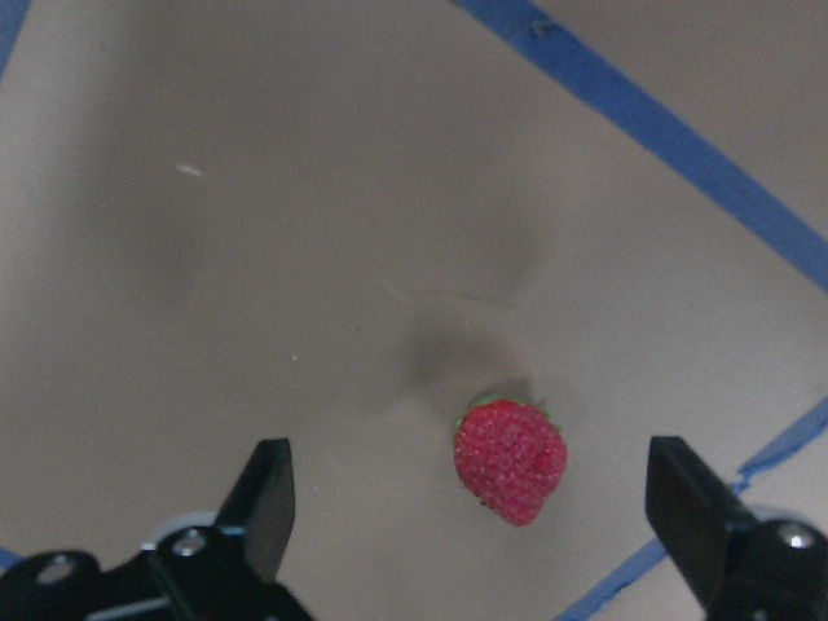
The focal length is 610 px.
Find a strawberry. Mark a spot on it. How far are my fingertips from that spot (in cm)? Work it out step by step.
Where the fingertips would meet: pixel (467, 455), depth ≈ 15.9 cm
Strawberry: pixel (510, 452), depth ≈ 16.0 cm
Ahead = object depth - fingertip depth = 16.0 - 15.9 = 0.1 cm
Right of the fingertips ≈ 1.1 cm
Down from the fingertips ≈ -0.1 cm
Straight-line distance = sqrt(ahead^2 + right^2 + down^2) = sqrt(0.1^2 + 1.1^2 + (-0.1)^2) = 1.1 cm
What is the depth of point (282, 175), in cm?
14.9
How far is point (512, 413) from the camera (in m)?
0.166
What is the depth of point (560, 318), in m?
0.166
